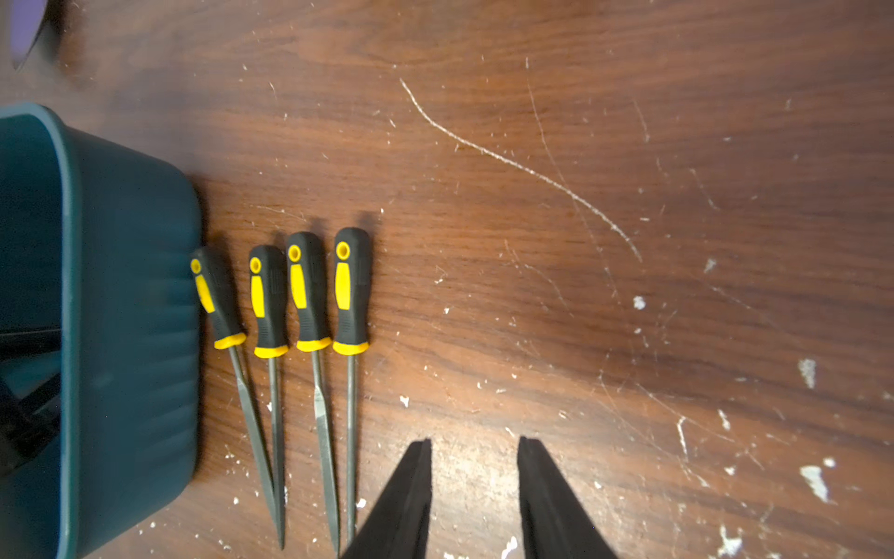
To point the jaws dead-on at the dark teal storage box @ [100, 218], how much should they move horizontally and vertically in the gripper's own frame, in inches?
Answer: 7.5 inches to the left, 1.7 inches up
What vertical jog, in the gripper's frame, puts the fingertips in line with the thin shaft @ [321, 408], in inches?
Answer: 2.2 inches down
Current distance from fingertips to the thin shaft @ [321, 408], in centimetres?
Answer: 12.3 centimetres
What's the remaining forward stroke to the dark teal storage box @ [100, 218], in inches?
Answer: 3.7 inches
